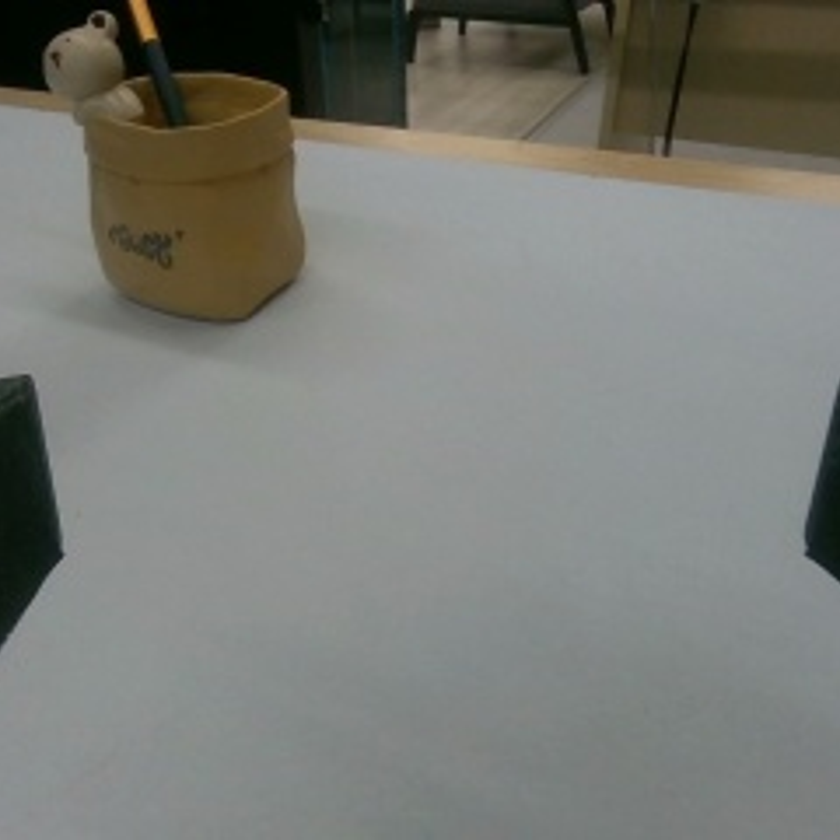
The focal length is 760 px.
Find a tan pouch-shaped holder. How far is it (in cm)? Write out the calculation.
Location: (201, 236)
Edge pixels: (91, 208), (293, 189)
Size in the image = sqrt((293 - 91)**2 + (208 - 189)**2) = 203 px
Real size ~ 7.9 cm
Depth = focal length * real size / size in the image = 760 * 7.9 / 203 = 29.6 cm
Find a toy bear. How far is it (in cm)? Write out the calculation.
Location: (82, 57)
Edge pixels: (51, 84), (121, 63)
Size in the image = sqrt((121 - 51)**2 + (84 - 63)**2) = 73 px
Real size ~ 2.5 cm
Depth = focal length * real size / size in the image = 760 * 2.5 / 73 = 26.0 cm
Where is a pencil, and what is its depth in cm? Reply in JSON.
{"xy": [169, 96], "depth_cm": 30.1}
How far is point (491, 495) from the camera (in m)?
0.217
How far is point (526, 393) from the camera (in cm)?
25.5
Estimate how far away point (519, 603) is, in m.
0.186
